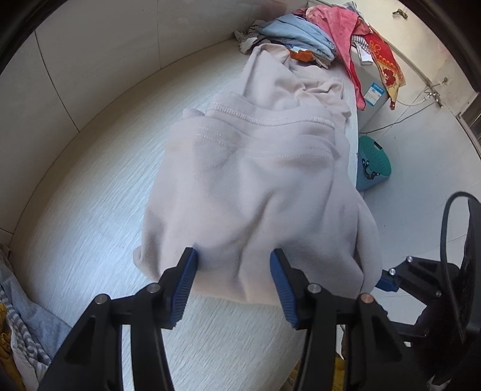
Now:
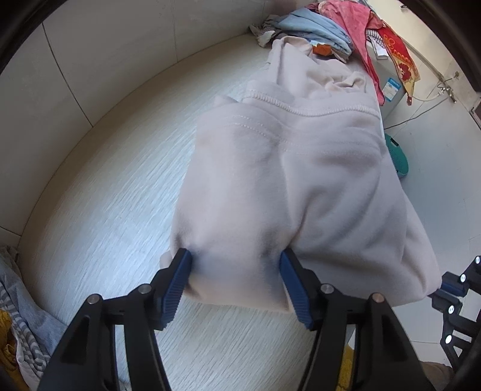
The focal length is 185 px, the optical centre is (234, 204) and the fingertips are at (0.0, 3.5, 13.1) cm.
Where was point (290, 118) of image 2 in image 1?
[250, 127]
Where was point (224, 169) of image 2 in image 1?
[188, 176]
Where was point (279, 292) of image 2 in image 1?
[239, 284]
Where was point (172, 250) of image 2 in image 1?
[142, 244]
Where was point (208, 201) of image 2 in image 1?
[175, 202]
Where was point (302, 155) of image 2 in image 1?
[260, 160]
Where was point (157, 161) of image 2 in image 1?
[136, 166]
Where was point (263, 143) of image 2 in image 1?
[220, 151]
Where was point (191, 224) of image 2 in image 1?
[161, 221]
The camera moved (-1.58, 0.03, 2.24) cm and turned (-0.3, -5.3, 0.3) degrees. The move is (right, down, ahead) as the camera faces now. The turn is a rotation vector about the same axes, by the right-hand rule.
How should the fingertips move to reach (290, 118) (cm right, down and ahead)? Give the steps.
Same point in image 1: (250, 127)
Lens distortion: too large to triangulate
Estimated depth ≈ 15.2 cm
Right of the camera ≈ 5.2 cm
Down from the camera ≈ -7.9 cm
From the fingertips = (right, down, depth) - fingertips = (5.2, -7.9, 15.2) - (0.0, 3.5, 13.1) = (5.2, -11.4, 2.1) cm
Between the fingers? no
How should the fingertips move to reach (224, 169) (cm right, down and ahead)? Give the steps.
Same point in image 1: (188, 176)
Lens distortion: too large to triangulate
Estimated depth ≈ 12.3 cm
Right of the camera = (x - centre x) × depth / focal length = (224 - 234) × 12.3 / 185 = -0.7 cm
Down from the camera = (y - centre y) × depth / focal length = (169 - 204) × 12.3 / 185 = -2.3 cm
From the fingertips = (right, down, depth) - fingertips = (-0.7, -2.3, 12.3) - (0.0, 3.5, 13.1) = (-0.7, -5.8, -0.8) cm
Between the fingers? no
